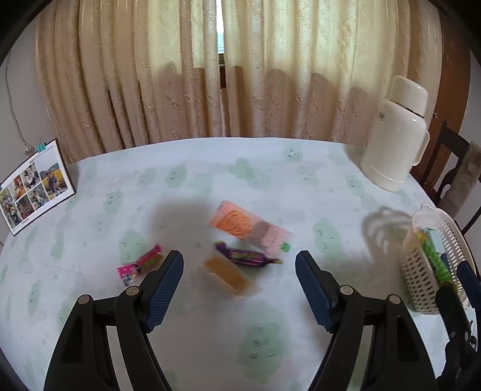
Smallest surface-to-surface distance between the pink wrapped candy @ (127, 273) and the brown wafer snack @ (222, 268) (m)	0.058 m
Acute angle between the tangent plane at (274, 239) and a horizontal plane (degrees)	10°
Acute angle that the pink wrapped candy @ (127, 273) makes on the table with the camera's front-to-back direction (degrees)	48°
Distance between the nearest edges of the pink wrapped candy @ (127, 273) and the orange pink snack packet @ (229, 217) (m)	0.075 m
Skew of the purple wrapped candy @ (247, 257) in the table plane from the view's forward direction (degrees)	69°
